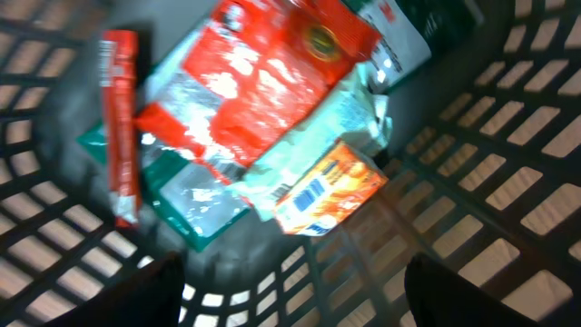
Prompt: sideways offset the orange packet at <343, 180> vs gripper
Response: 0.036 m right, approximately.

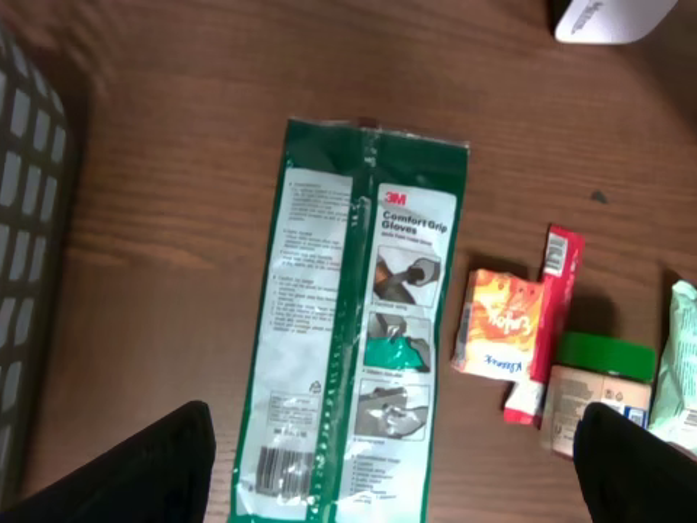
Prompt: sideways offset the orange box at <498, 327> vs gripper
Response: 0.077 m right, approximately.

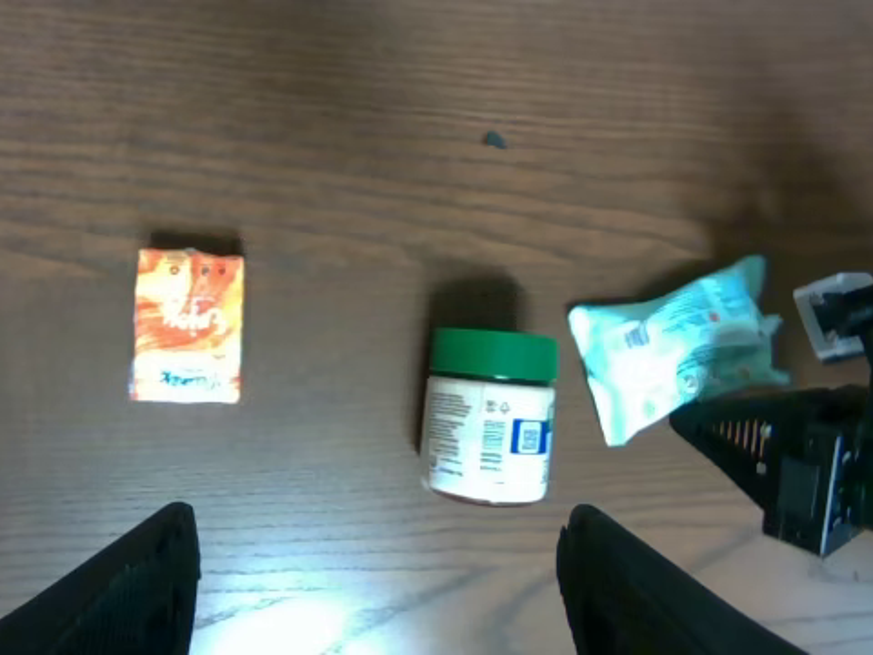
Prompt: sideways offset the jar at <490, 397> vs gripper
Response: 0.055 m right, approximately.

